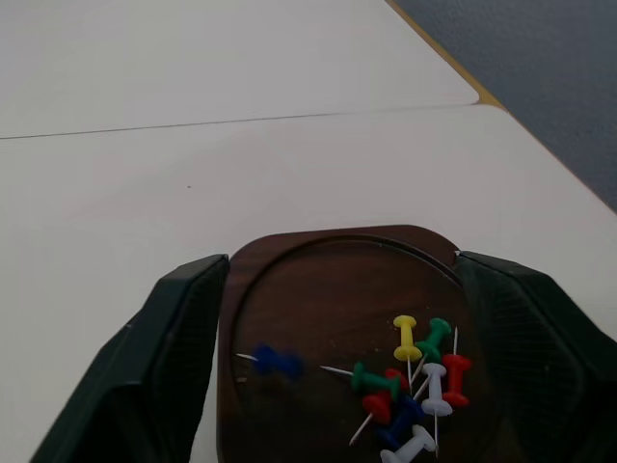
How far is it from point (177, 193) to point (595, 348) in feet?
0.61

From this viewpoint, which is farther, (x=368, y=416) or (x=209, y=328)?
(x=368, y=416)

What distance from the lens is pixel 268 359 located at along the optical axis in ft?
0.48

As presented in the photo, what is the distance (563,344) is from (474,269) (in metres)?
0.03

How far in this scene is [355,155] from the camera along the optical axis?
23.3 cm

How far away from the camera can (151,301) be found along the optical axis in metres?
0.07

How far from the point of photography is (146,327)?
0.06 metres

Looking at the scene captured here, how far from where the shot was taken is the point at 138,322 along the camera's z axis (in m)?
0.07

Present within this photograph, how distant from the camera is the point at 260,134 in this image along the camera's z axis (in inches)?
9.47

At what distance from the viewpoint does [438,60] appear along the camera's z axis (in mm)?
332

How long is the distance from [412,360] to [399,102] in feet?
0.64

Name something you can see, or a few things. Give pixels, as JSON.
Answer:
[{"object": "tray", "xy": [337, 319]}]

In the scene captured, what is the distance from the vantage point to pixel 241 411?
13.3 cm

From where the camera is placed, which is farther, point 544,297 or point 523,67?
point 523,67

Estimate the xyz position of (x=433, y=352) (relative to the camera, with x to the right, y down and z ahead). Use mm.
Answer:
(51, 48, 148)

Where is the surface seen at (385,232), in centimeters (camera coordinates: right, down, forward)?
(4.0, 0.1, 18.7)

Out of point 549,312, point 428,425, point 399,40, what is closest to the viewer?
point 549,312

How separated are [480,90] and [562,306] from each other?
0.28 metres
